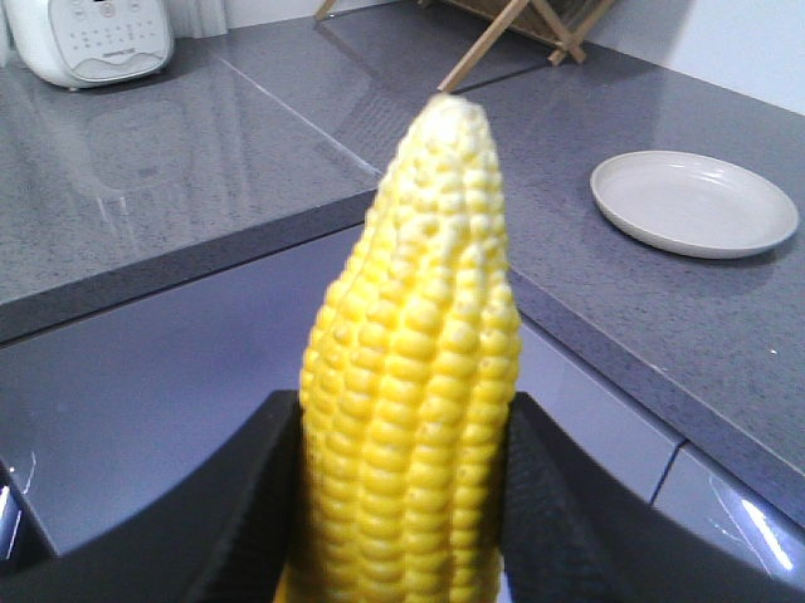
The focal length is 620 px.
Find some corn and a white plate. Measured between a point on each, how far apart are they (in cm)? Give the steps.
Corn: at (406, 392), depth: about 9.7 cm
White plate: at (686, 204), depth: about 72.4 cm
Gap in the image plane: about 33.7 cm
Depth gap = 72.4 - 9.7 = 62.7 cm
Total distance = sqrt(gap in the image plane^2 + depth gap^2) = sqrt(33.7^2 + 62.7^2) = 71.2 cm
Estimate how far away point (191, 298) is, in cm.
67.0
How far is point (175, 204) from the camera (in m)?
0.680
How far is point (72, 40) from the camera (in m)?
0.851
